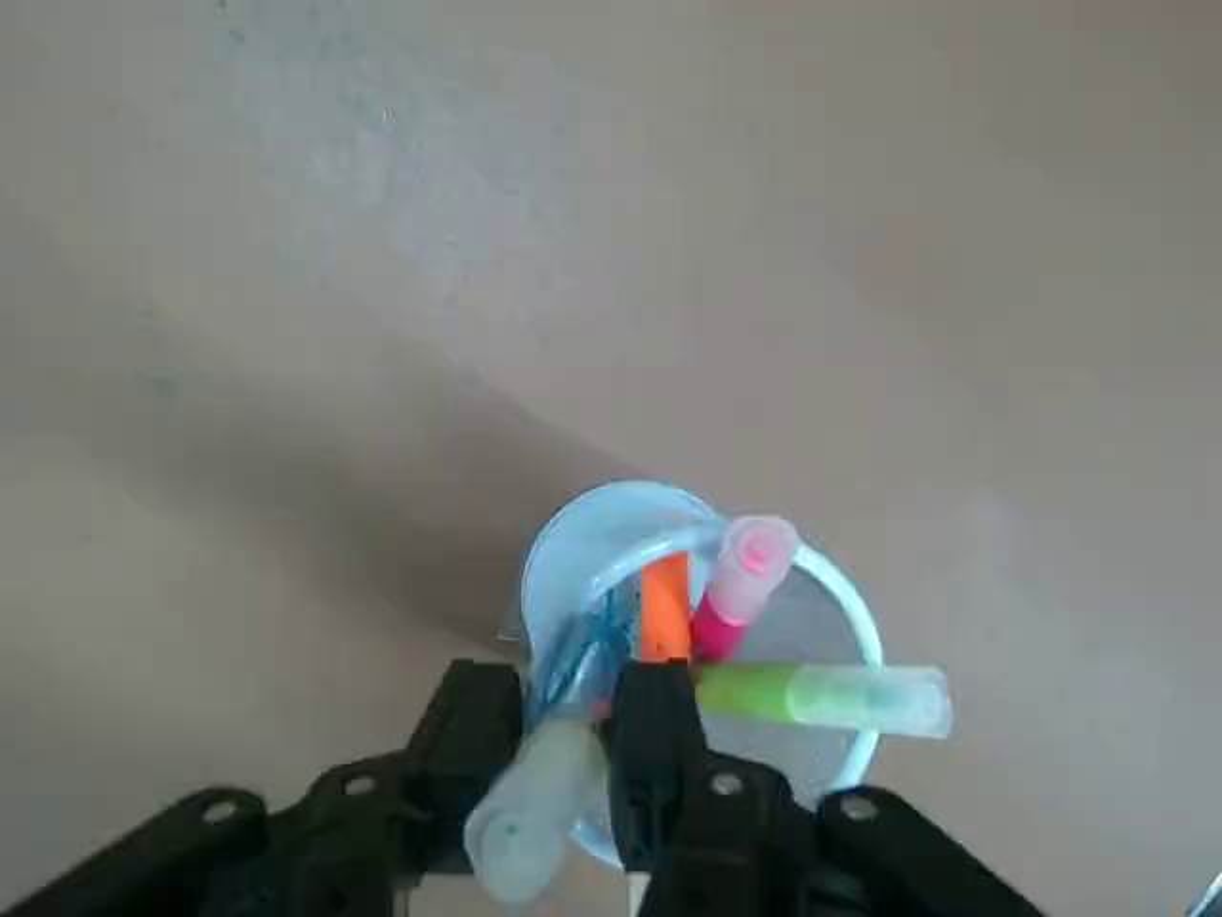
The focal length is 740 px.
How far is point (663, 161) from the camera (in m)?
0.245
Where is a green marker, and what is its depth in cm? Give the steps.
Pixel: (884, 698)
Edges: (822, 724), (827, 665)
Span in pixels = sqrt((827 - 822)^2 + (724 - 665)^2) = 59 px
True span ≈ 1.3 cm
Depth = focal length * true span / span in pixels = 740 * 1.3 / 59 = 16.3 cm
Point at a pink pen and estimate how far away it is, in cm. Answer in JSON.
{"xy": [757, 553], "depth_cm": 14.9}
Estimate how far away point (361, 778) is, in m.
0.104
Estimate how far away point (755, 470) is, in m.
0.266
